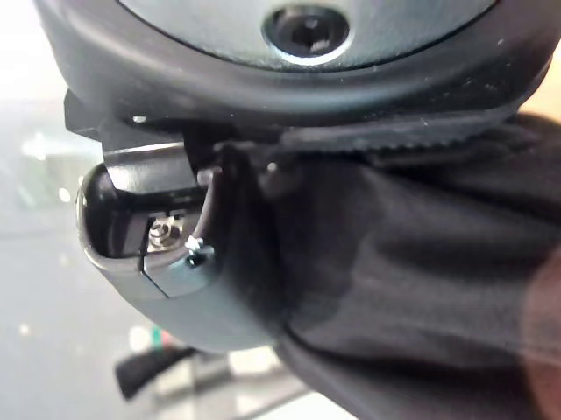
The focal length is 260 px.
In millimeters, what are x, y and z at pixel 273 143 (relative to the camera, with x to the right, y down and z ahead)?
(-3, -19, 71)

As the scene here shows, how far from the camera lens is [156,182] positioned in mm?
64

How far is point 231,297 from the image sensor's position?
74mm

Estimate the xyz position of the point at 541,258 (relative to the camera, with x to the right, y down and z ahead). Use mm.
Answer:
(74, 13, 76)

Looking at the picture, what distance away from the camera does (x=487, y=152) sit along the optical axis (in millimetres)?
80

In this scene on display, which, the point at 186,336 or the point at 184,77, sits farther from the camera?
the point at 186,336

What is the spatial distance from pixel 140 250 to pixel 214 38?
0.05 meters

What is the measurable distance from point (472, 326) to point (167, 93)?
0.10 metres

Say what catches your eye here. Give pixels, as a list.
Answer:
- black cloth (403, 263)

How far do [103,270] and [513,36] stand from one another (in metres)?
0.10

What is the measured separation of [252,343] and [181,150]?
71 millimetres

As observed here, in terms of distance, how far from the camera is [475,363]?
7.7 cm

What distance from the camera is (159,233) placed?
0.06 metres

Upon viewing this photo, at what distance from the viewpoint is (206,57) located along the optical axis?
0.158ft

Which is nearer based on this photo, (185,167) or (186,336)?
(185,167)

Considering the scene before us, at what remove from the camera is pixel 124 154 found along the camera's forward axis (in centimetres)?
6.1

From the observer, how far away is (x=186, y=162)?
6.1 cm
